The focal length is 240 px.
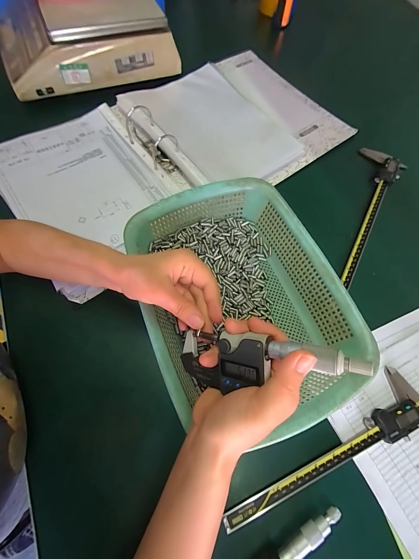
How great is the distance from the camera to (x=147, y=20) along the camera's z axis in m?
0.40

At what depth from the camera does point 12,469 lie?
0.719 feet

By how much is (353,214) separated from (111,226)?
0.42 metres

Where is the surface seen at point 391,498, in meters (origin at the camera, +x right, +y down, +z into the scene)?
(0.205, 0.246, 0.271)

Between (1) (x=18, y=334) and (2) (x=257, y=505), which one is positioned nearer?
(2) (x=257, y=505)

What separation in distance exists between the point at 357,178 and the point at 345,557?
56.1cm

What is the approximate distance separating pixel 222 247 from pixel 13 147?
38.1 centimetres

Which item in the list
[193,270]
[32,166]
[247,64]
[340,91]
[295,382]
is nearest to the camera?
[295,382]

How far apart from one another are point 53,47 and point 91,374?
0.52 m

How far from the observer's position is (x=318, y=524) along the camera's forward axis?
24.9 centimetres

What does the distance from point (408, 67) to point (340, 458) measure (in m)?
1.30

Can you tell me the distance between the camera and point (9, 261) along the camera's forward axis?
0.956ft

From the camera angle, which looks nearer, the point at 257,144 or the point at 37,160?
the point at 37,160

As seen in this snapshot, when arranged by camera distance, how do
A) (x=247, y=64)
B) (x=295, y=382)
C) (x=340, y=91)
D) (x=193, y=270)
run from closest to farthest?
(x=295, y=382)
(x=193, y=270)
(x=247, y=64)
(x=340, y=91)

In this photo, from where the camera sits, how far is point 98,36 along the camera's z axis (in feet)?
1.30

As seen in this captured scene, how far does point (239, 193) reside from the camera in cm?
35.2

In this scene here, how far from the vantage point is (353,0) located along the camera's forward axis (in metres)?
0.81

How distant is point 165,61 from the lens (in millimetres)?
473

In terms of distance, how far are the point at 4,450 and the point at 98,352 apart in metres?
0.15

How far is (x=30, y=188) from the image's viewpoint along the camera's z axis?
38.6 centimetres

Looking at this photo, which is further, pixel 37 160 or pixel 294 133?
pixel 294 133

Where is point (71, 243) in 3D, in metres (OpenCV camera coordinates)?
(-0.150, -0.040, 0.263)

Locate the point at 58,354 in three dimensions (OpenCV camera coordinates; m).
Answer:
(-0.215, 0.107, 0.344)
